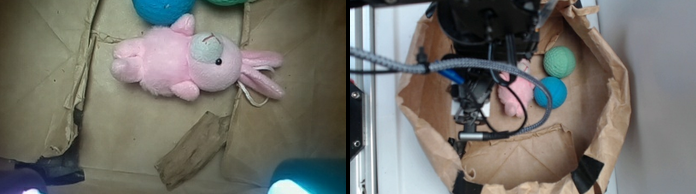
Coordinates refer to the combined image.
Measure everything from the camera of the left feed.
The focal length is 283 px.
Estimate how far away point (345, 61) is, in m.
0.174
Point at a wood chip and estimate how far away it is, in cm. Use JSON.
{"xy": [193, 149], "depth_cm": 18.6}
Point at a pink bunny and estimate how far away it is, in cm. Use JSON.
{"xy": [186, 63], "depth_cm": 16.5}
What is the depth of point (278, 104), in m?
0.188
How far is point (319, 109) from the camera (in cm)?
18.5
